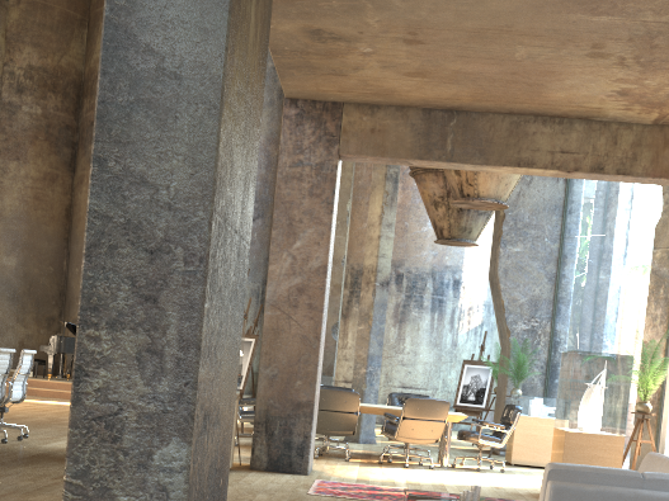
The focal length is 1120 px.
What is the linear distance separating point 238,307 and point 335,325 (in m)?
13.8

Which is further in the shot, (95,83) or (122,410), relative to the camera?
(95,83)

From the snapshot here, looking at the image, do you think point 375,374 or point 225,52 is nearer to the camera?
point 225,52

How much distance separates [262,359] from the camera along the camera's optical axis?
11522mm

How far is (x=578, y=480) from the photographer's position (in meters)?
6.15

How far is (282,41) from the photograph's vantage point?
9813mm

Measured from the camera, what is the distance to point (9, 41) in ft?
86.1

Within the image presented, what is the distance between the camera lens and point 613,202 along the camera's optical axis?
29.2 meters

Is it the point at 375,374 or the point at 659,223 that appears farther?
the point at 375,374

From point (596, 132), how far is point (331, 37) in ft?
11.1

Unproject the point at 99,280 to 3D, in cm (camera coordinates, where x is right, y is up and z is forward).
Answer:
(-82, -11, 389)

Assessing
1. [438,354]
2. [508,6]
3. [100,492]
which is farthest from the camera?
[438,354]

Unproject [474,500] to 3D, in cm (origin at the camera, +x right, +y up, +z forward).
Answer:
(100, -178, 786)

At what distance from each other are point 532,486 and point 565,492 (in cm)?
688

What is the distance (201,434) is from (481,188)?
12.4 meters

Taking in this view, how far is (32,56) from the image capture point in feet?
86.9

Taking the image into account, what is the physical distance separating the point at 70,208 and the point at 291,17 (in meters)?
19.2

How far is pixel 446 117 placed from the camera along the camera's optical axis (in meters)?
11.7

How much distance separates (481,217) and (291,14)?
12.1m

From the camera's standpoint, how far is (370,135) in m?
11.7

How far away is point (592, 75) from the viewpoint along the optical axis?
10071mm

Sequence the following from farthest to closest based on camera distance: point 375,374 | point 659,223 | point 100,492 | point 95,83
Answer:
point 95,83 > point 375,374 > point 659,223 > point 100,492

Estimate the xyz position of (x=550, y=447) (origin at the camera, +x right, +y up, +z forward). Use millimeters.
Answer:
(3040, -2768, 15657)
